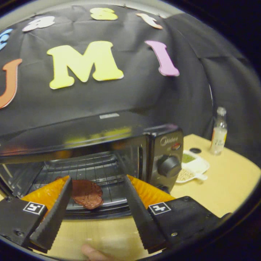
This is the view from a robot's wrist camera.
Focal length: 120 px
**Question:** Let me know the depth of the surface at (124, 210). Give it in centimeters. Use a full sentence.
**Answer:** The camera sees the surface at (124, 210) at a depth of 17.5 cm.

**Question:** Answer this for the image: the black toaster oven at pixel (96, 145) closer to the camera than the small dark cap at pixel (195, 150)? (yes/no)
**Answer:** yes

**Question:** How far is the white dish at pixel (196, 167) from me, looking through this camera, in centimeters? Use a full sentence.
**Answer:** From the viewpoint of this photo, the white dish at pixel (196, 167) is 31.9 cm away.

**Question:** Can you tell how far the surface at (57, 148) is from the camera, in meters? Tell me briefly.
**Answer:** The surface at (57, 148) is at a depth of 0.111 m.

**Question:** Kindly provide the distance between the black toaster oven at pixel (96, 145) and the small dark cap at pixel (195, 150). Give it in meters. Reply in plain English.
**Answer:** Straight-line distance, the black toaster oven at pixel (96, 145) to the small dark cap at pixel (195, 150): 0.456 m.

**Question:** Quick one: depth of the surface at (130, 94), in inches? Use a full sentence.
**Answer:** The z-distance from the camera to the surface at (130, 94) is 20.7 in.

